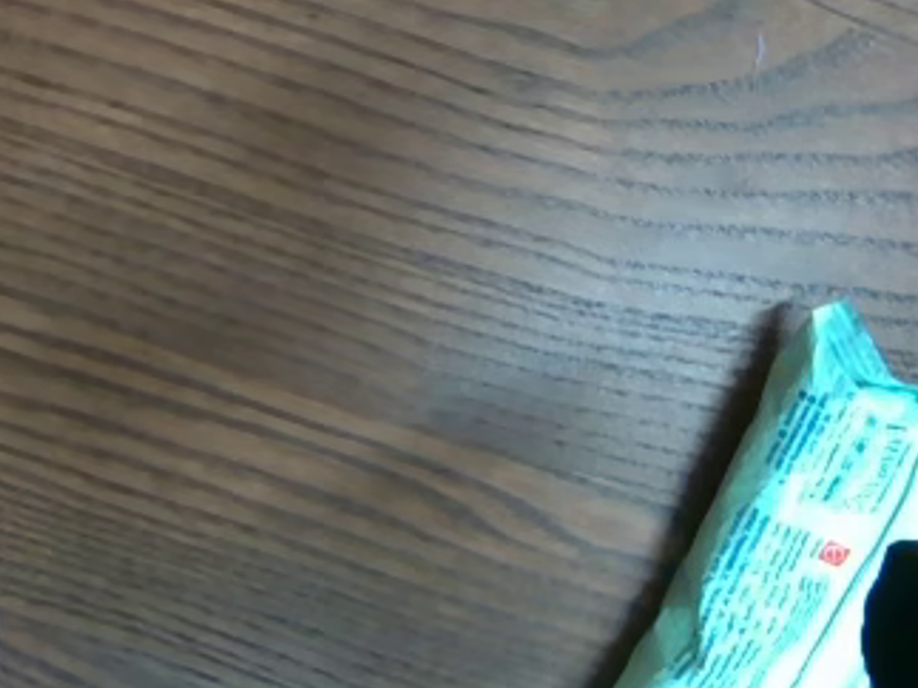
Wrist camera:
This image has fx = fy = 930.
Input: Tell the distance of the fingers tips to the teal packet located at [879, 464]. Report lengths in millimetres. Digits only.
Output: 127
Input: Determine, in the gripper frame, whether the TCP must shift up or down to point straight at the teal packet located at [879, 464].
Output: down
